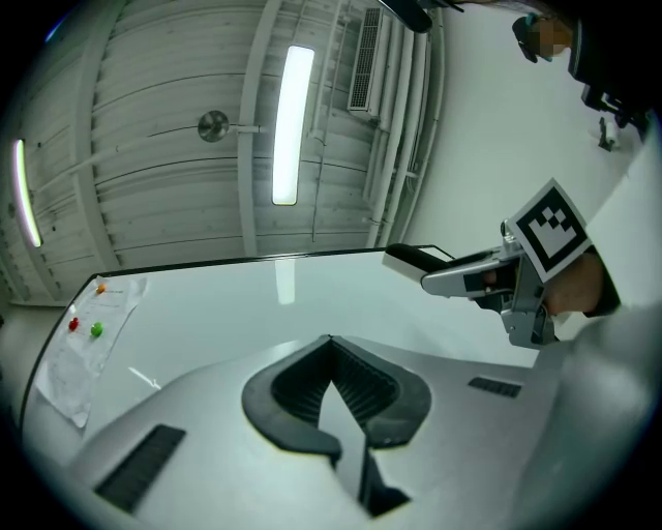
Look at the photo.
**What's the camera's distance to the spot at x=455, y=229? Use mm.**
1223 millimeters

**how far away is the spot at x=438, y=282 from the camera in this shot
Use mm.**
161 millimeters

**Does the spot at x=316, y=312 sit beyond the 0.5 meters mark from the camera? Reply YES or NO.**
NO

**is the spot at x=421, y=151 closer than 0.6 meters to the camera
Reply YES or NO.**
NO

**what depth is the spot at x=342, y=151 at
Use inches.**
52.1 inches

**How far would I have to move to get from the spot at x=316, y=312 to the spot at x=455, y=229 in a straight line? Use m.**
1.608 meters

